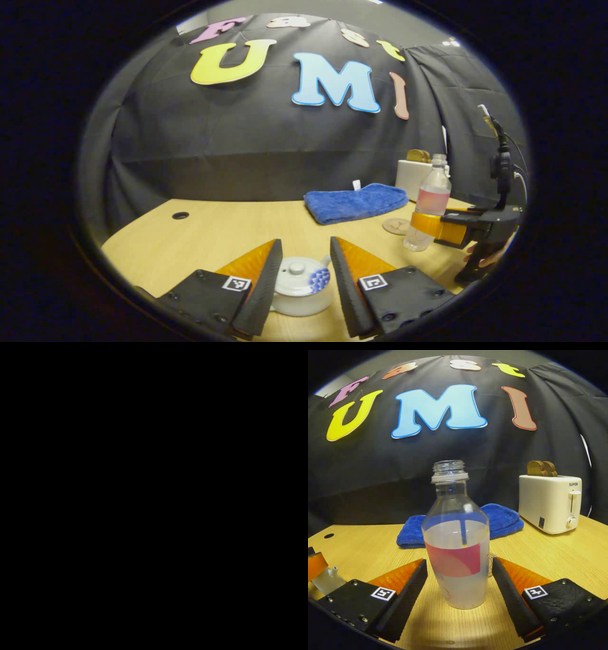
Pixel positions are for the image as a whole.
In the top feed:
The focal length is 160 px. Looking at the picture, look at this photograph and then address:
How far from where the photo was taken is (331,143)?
53.2 cm

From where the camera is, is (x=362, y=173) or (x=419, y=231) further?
(x=362, y=173)

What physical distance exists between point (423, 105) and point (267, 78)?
34.01 inches

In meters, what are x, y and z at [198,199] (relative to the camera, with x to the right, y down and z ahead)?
(-0.399, 0.105, 0.465)

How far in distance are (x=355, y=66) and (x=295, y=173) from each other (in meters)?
0.61

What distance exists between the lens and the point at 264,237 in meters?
0.29

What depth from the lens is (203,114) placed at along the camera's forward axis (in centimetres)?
40.9

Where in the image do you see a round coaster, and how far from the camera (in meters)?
(395, 226), 0.310 meters

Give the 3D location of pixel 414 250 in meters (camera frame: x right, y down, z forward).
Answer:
(0.212, 0.165, 0.200)

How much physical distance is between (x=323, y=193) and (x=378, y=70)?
0.72 metres

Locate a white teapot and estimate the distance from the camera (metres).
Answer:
(302, 289), 0.093 metres

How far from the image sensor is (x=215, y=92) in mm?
402

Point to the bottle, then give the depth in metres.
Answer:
(431, 203), 0.179 metres

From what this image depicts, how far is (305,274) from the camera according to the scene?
0.11 m

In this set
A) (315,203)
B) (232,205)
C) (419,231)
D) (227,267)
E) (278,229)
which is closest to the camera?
(227,267)

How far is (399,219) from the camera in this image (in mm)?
343

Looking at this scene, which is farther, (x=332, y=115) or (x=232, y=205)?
(x=332, y=115)

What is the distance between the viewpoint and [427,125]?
2.072 feet

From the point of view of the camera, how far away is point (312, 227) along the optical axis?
35.2 cm

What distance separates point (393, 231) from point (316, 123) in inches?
17.82
